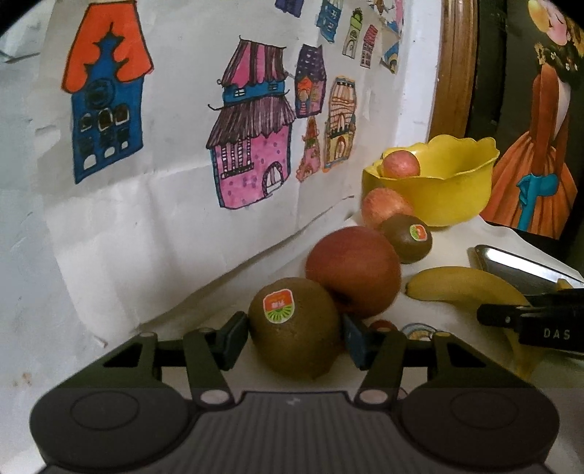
To bring the yellow bowl at [451, 191] to the red apple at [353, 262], is the motion to the right or to the left in the image?
[1] left
[2] right

[1]

what's the camera-frame offset from the yellow bowl at [451, 191] to the kiwi at [295, 319] (left/right, up/down, forward/back)?
[1] right by 20.0 cm, then up by 11.3 cm, then back by 16.6 cm
[2] left by 20.0 cm, then up by 11.3 cm, then back by 16.6 cm
[3] right by 20.0 cm, then down by 11.3 cm, then back by 16.6 cm
[4] left by 20.0 cm, then down by 11.3 cm, then back by 16.6 cm

[4]

Is the kiwi over 9 cm wide?
[1] No
[2] Yes

[1]

Relative to the red apple, is the yellow bowl at [451, 191] farther from or closer to the camera?
[1] closer
[2] farther

[2]

